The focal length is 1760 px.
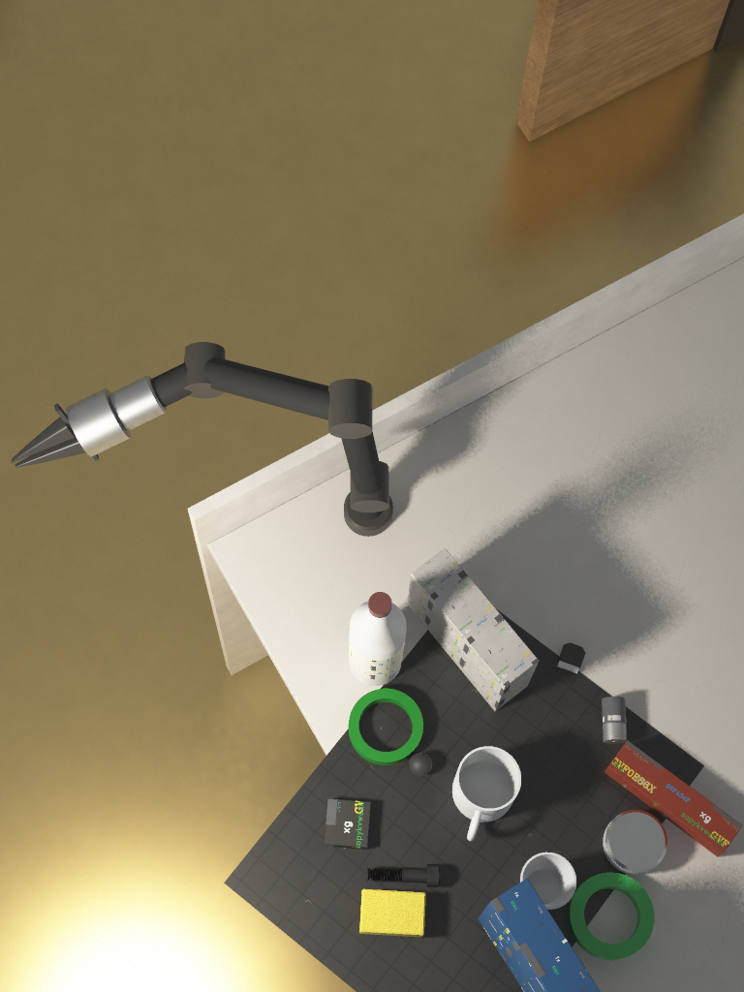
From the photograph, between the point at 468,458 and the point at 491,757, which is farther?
the point at 468,458

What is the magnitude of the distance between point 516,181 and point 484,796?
5.406 feet

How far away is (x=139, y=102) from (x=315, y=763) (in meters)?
1.46

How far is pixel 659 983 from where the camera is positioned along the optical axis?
7.817ft

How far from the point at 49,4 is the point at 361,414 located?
6.623 feet

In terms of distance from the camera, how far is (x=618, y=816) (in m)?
2.42

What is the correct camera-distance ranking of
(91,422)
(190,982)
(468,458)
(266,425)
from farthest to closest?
(266,425) > (190,982) > (468,458) > (91,422)

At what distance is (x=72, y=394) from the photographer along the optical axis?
351.7cm

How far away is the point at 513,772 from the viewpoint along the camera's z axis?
2413 mm

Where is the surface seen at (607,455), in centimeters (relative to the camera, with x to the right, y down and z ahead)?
(35.2, -6.0, 263.2)

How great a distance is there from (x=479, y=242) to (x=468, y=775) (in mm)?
1495

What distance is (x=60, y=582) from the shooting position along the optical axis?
3389 millimetres

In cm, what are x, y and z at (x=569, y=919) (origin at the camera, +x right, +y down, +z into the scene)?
(26.8, 57.6, 239.7)

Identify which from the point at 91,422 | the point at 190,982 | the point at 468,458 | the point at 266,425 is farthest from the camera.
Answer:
the point at 266,425

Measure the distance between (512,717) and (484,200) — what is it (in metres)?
1.50

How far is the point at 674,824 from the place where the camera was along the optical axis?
96.49 inches

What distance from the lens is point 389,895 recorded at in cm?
237.6

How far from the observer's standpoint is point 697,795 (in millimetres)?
2426

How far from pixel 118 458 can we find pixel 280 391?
1283 mm

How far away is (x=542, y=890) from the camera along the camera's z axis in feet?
7.92

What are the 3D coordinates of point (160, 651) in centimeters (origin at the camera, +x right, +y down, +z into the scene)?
(-40.2, 29.5, 334.8)

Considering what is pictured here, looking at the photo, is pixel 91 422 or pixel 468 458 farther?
pixel 468 458

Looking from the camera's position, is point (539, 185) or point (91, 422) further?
point (539, 185)
